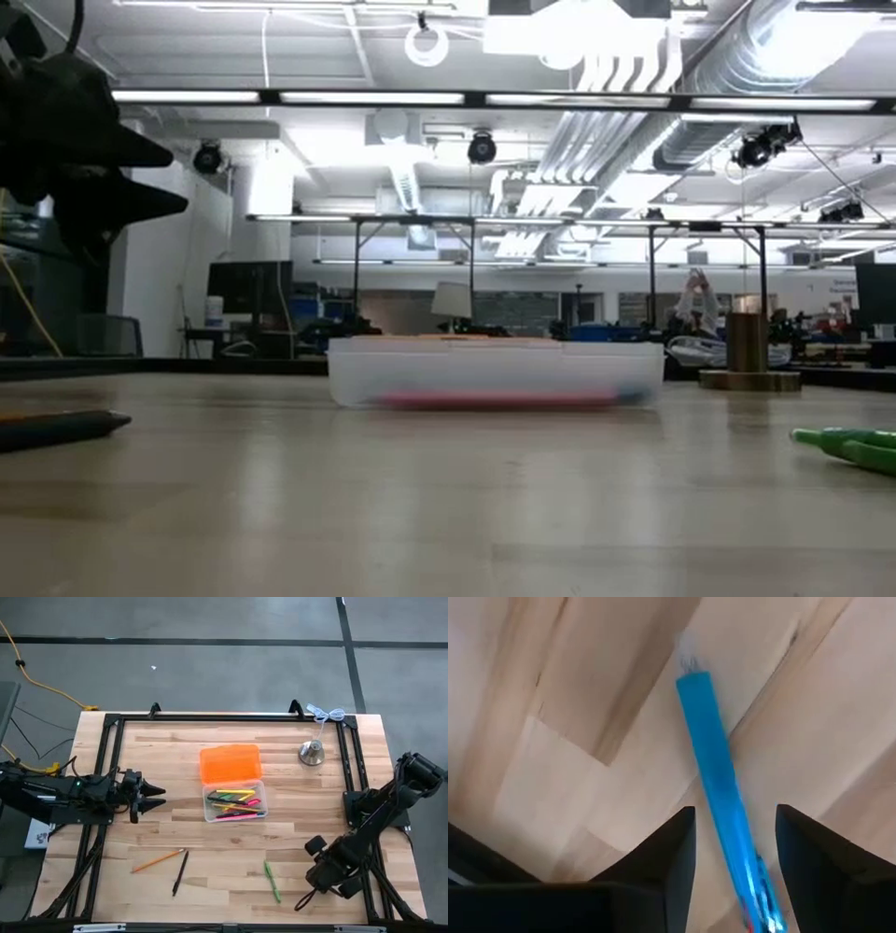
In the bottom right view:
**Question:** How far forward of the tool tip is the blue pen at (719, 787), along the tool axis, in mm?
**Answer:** 13

